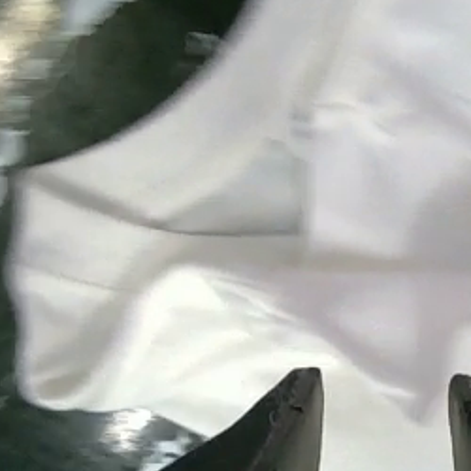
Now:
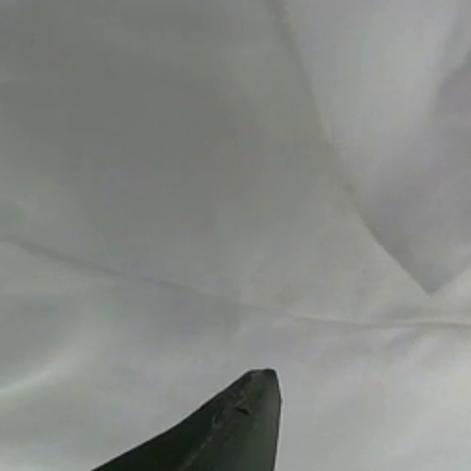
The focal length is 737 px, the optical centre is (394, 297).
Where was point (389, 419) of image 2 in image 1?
out of view
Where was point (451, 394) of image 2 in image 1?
out of view
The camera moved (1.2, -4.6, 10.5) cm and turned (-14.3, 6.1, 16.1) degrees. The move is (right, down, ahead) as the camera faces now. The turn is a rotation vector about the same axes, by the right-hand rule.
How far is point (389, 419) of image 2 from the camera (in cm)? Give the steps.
In image 1: out of view, so can't triangulate
Depth ≈ 20.5 cm
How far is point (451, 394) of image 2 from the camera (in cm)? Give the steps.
In image 1: out of view, so can't triangulate
Depth ≈ 21.5 cm
